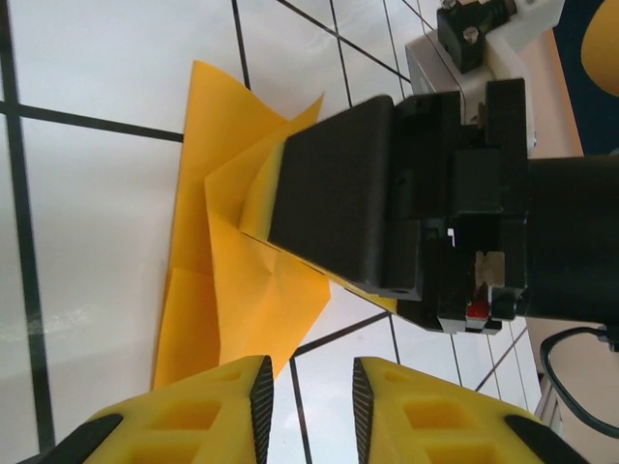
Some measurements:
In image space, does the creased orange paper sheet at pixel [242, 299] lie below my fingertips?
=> nope
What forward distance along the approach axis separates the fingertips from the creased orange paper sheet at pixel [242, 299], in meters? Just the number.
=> 0.062
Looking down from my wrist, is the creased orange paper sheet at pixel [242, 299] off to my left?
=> yep
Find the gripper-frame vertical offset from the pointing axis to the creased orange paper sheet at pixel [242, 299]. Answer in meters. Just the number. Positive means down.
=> 0.023
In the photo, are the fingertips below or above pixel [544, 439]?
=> above
